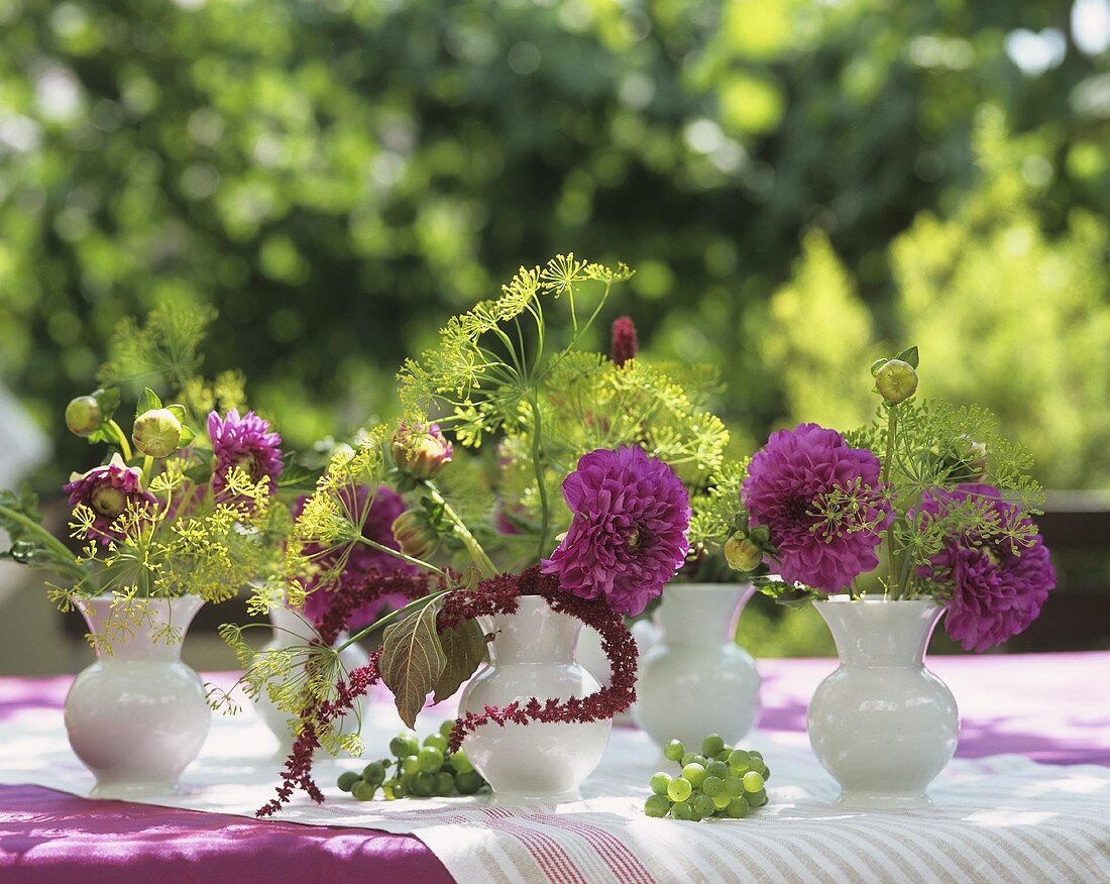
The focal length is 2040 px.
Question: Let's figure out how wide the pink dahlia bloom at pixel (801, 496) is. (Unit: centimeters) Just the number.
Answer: 9.3

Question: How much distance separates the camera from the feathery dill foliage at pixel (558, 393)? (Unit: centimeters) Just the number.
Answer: 126.7

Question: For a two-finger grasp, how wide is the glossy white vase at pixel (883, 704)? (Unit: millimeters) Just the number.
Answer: 83

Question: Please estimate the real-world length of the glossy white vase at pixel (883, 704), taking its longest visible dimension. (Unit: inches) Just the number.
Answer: 4.7

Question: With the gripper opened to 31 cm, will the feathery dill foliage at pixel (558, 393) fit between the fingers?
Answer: yes

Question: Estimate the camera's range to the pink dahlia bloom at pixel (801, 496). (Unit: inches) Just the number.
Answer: 44.7

